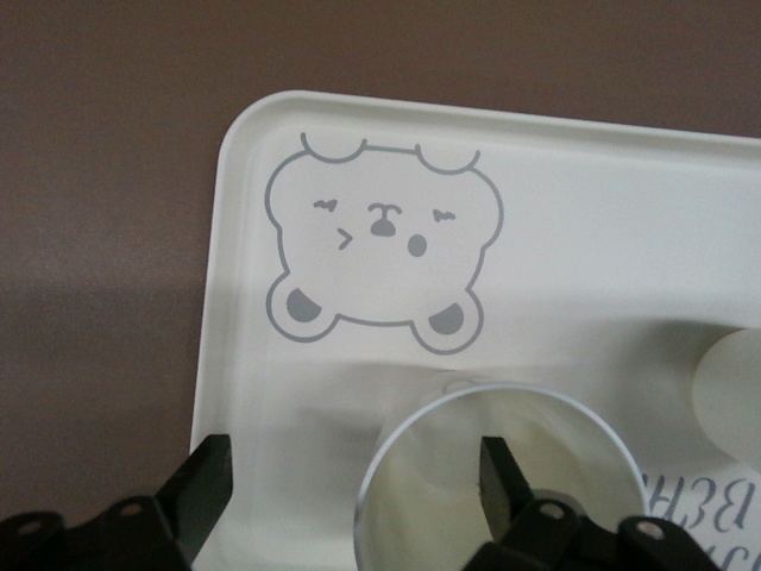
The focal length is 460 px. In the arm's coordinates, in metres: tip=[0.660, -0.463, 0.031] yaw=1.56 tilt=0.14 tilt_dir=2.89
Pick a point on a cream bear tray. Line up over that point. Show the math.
Cream bear tray: pixel (400, 243)
Where the gripper would land: (355, 465)
Offset right in the picture ≈ 0.020 m
Offset up in the picture ≈ 0.084 m
Picture right, in the arm's axes = (cos(yaw), sin(yaw)) = (cos(1.56), sin(1.56)) = (0.011, 1.000)
Picture up, in the arm's axes = (-sin(yaw), cos(yaw)) = (-1.000, 0.011)
Move = offset right × picture right + offset up × picture up = 0.020 × (0.011, 1.000) + 0.084 × (-1.000, 0.011) = (-0.084, 0.021) m
Target = tip + move = (0.660, -0.463) + (-0.084, 0.021) = (0.576, -0.442) m
Length of the move = √((-0.084)² + 0.021²) = 0.087 m
Already lined up (within 0.02 m)? 0.087 ≥ 0.02, so no
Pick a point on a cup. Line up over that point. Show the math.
Cup: pixel (419, 518)
Where the gripper would land: (355, 465)
Offset right in the picture ≈ 0.024 m
Offset up in the picture ≈ -0.028 m
Picture right, in the arm's axes = (cos(yaw), sin(yaw)) = (cos(1.56), sin(1.56)) = (0.011, 1.000)
Picture up, in the arm's axes = (-sin(yaw), cos(yaw)) = (-1.000, 0.011)
Move = offset right × picture right + offset up × picture up = 0.024 × (0.011, 1.000) + (-0.028) × (-1.000, 0.011) = (0.028, 0.024) m
Target = tip + move = (0.660, -0.463) + (0.028, 0.024) = (0.688, -0.439) m
Length of the move = √(0.028² + 0.024²) = 0.037 m
Already lined up (within 0.02 m)? 0.037 ≥ 0.02, so no
